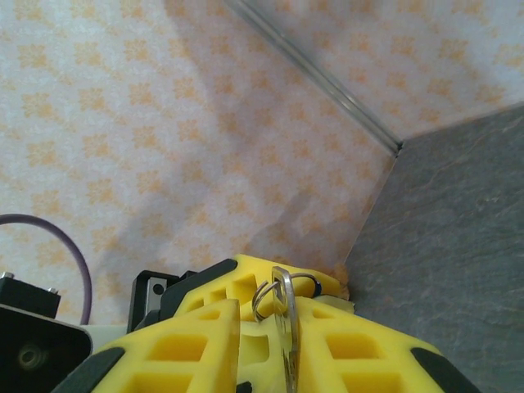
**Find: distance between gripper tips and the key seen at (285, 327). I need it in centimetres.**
0.8 cm

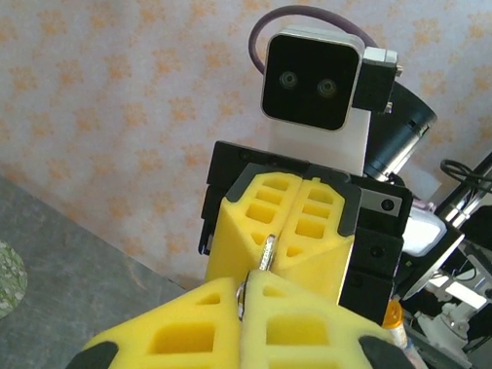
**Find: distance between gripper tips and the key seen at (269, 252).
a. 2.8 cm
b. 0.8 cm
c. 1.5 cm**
a

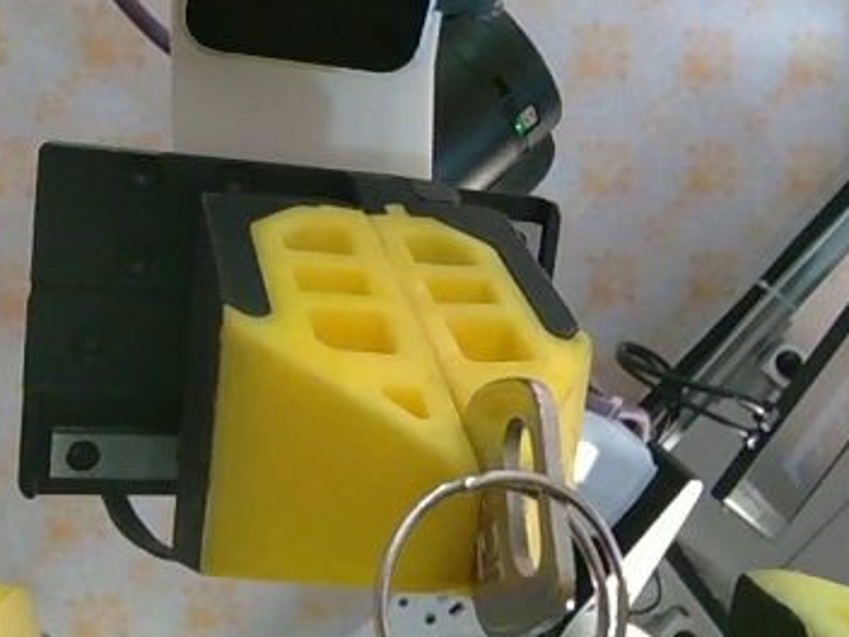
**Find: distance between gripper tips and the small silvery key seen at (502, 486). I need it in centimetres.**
1.7 cm

